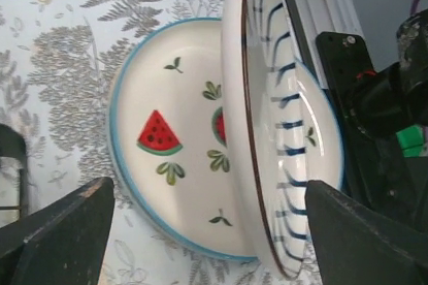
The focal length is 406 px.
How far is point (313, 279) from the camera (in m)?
0.34
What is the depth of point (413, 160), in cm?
44.5
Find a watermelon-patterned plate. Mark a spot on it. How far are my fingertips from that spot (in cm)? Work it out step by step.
Where the fingertips would meet: at (208, 188), depth: about 14.9 cm
Watermelon-patterned plate: at (170, 156), depth: about 31.1 cm
Forward = object depth - fingertip depth = 31.1 - 14.9 = 16.2 cm
Right of the fingertips: about -3.1 cm
Down from the fingertips: about -0.5 cm
Straight-line distance = sqrt(forward^2 + right^2 + down^2) = sqrt(16.2^2 + (-3.1)^2 + (-0.5)^2) = 16.5 cm
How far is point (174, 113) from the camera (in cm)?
32.5
